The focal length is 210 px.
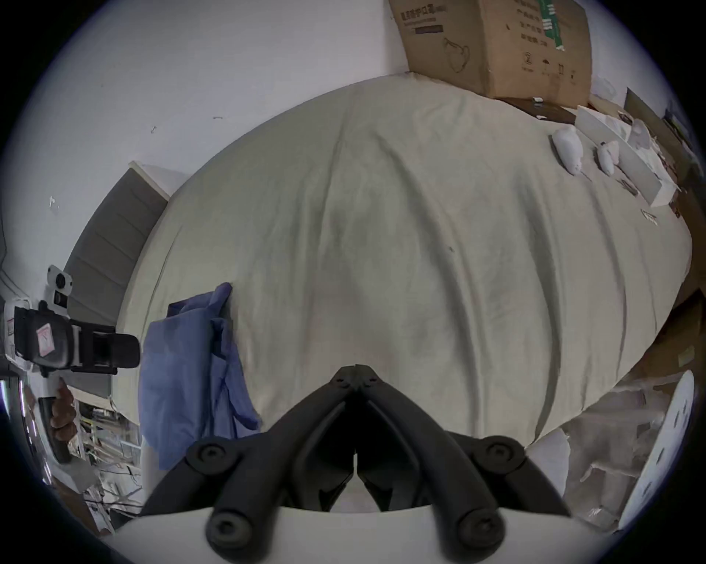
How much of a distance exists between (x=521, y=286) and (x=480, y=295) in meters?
0.041

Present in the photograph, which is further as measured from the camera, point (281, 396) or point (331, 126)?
point (331, 126)

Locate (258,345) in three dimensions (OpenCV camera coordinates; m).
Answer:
(-0.098, 0.065, 0.197)

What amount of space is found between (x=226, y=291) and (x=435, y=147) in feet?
1.166

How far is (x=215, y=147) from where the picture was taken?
780 millimetres

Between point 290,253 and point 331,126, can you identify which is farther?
point 331,126

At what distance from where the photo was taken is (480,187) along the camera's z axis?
7.67 inches

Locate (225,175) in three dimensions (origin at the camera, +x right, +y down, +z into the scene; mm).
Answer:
(-389, -327, 505)

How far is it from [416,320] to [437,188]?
15.4 cm

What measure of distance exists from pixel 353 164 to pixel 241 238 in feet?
0.679

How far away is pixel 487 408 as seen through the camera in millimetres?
114

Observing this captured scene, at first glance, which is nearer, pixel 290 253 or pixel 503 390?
pixel 503 390

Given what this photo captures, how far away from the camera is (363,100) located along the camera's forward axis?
45.3 cm

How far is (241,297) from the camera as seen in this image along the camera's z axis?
0.234 metres

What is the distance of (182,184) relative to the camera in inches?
33.38

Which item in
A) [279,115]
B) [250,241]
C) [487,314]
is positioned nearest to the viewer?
[487,314]

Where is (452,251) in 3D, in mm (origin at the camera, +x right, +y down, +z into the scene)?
(90, -28, 174)

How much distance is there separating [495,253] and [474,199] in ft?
0.235

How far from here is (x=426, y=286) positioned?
0.555ft

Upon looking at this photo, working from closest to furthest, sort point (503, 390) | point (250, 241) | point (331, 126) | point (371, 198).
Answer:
point (503, 390) < point (371, 198) < point (250, 241) < point (331, 126)

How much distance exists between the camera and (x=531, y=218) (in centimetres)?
15.9

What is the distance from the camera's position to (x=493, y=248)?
0.162 meters

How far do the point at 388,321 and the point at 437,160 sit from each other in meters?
0.222
